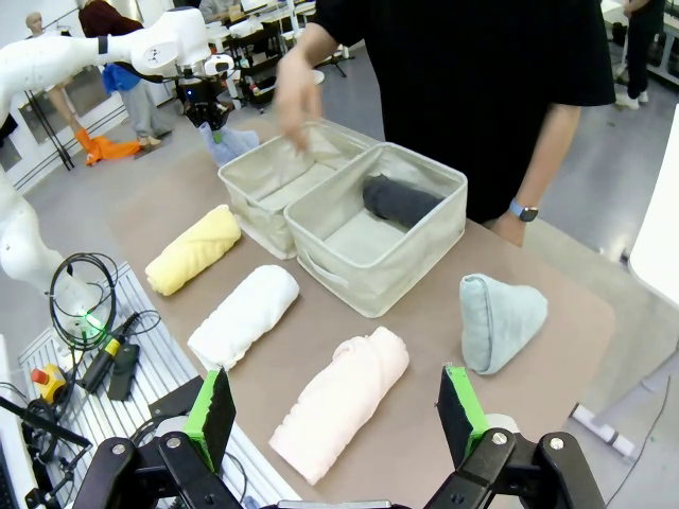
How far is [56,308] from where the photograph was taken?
0.79 metres

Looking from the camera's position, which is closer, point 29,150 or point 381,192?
point 381,192

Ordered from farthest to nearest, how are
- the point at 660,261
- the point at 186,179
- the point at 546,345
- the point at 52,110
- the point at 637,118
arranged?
the point at 52,110 > the point at 637,118 > the point at 186,179 > the point at 660,261 > the point at 546,345

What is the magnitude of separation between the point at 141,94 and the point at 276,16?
52.15 inches

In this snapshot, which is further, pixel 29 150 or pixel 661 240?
pixel 29 150

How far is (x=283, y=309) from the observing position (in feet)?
2.19

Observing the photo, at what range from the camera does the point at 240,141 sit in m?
0.98

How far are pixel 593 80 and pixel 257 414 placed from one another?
2.599 ft

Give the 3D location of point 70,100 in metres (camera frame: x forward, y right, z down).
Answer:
(3.116, -2.854, -1.725)

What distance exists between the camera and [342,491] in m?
0.48

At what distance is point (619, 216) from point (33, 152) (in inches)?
202.35

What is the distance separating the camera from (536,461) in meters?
0.09

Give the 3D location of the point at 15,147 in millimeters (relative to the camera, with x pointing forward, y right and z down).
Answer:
(2861, -3393, -1203)

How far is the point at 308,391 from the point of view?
20.71 inches

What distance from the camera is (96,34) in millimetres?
2100

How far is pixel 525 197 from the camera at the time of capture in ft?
2.33

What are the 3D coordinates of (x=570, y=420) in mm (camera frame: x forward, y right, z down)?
(1261, 920, 630)

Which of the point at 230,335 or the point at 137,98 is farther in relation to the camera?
the point at 137,98

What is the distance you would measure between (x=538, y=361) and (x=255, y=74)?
3.15 m

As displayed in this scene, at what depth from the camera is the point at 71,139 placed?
130.82 inches

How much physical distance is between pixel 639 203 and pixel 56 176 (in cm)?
502.2

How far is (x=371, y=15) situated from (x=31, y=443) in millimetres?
1286

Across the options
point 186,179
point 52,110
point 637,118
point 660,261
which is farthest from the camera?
point 52,110
